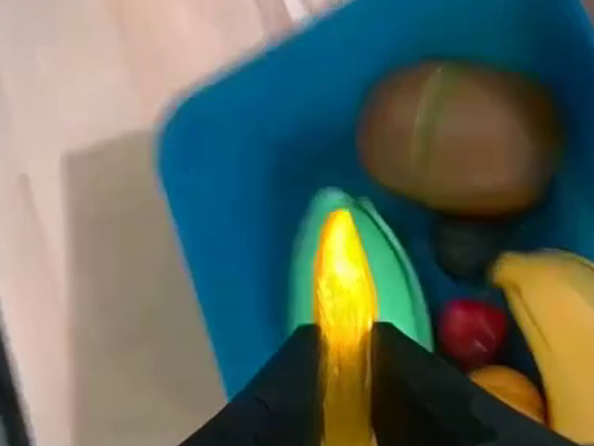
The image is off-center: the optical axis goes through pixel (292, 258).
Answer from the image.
**Question:** What is the position of the banana expressed in the camera frame? Axes: x right, y down, z forward. Answer in millimeters.
**Answer:** 82, 25, 147

**Question:** Assuming the axes x right, y down, z forward, what is the location of the brown kiwi in millimeters relative to the camera?
**Answer:** 45, -36, 146

**Question:** camera frame is x right, y down, z forward. where is the green pepper, in millimeters?
**Answer:** 30, 12, 167

